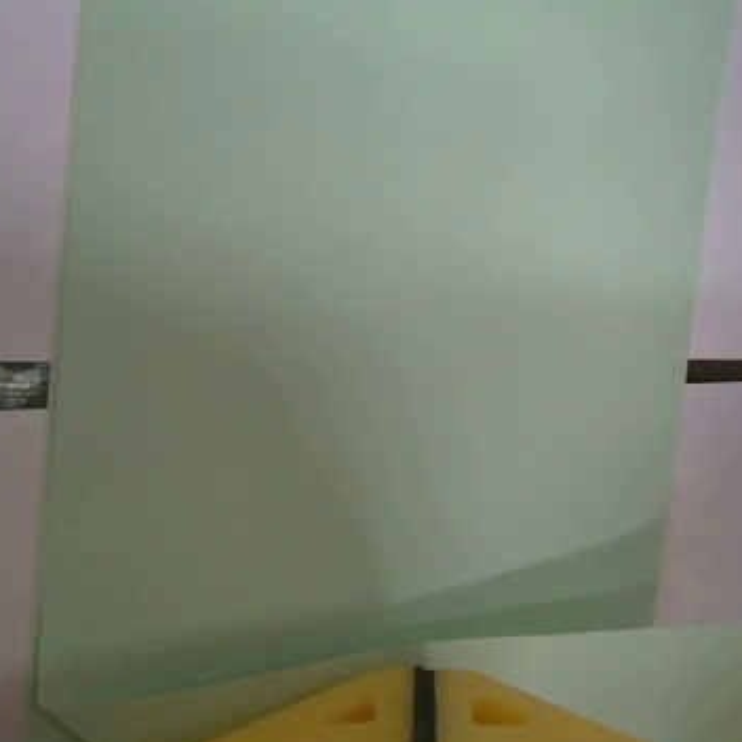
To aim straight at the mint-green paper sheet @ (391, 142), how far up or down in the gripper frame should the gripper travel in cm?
Up 5.7 cm

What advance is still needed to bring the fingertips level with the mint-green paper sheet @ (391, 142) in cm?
2.7 cm

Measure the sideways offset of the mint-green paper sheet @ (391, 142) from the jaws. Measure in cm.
Left 0.4 cm

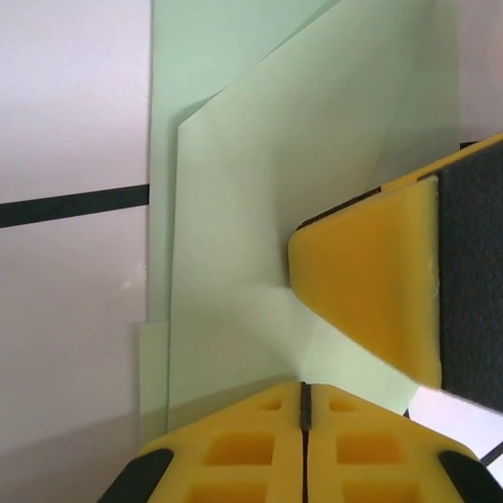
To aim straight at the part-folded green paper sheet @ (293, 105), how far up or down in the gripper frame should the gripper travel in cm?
Up 6.0 cm

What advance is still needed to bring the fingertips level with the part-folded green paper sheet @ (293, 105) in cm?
3.6 cm

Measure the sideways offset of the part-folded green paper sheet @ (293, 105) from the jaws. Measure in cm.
Left 0.3 cm

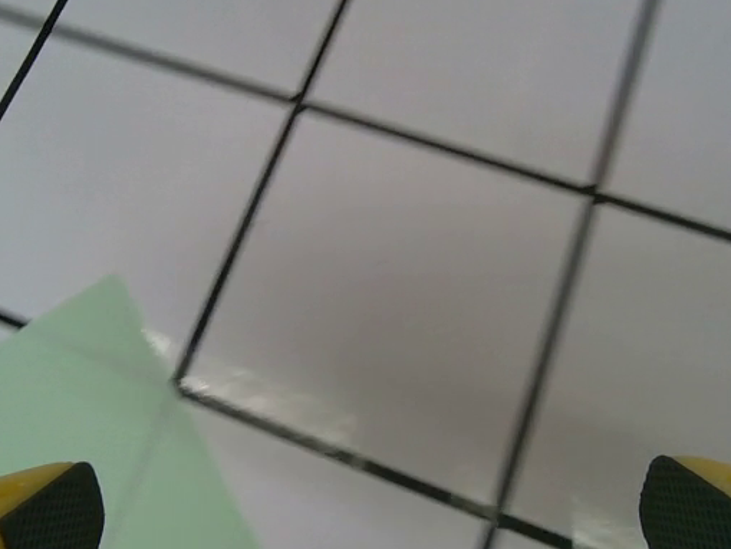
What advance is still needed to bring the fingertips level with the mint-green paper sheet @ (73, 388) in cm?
7.1 cm

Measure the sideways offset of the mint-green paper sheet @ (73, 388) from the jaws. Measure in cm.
Left 8.9 cm

